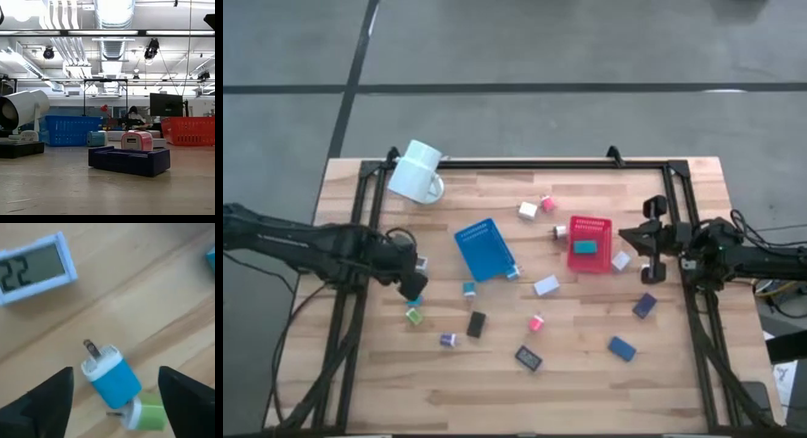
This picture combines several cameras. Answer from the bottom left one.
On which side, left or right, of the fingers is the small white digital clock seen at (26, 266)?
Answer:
left
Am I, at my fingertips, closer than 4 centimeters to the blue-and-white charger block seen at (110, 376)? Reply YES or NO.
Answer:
NO
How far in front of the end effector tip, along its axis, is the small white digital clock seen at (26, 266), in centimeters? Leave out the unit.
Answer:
5.9
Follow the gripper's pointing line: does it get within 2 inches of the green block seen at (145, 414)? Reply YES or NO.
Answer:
NO
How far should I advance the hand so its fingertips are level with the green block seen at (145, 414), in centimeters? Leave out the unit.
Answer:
4.8
